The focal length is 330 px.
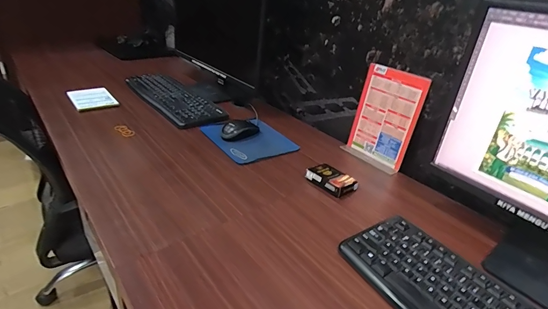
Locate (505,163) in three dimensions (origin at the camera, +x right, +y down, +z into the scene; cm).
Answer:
(35.7, 1.3, 51.7)

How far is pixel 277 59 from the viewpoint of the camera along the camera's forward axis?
1044 millimetres

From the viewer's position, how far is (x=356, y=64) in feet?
2.67

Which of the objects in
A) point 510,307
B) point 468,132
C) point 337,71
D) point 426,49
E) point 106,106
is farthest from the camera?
point 106,106

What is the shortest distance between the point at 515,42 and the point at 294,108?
617mm

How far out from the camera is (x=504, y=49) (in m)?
0.49

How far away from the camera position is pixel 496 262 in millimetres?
523

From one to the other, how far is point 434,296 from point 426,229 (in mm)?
195

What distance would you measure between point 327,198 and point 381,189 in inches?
5.75

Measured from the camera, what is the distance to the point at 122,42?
1.53 meters

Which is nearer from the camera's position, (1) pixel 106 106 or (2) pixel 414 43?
(2) pixel 414 43

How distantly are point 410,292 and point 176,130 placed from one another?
2.136 feet

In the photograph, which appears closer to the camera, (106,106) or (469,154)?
(469,154)

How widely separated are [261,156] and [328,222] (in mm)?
248

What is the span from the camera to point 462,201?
2.301 ft

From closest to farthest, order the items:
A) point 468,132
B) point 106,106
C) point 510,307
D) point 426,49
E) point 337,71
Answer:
point 510,307 → point 468,132 → point 426,49 → point 337,71 → point 106,106

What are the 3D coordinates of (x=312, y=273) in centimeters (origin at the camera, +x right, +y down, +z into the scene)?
(5.5, 17.3, 48.7)

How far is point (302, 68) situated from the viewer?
96.1 cm

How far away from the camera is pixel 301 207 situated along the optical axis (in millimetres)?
596

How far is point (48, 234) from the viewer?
0.93 metres

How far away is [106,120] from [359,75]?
27.15 inches

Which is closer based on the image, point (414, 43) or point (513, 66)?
point (513, 66)

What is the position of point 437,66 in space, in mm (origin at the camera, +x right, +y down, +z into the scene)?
(326, -175, 670)
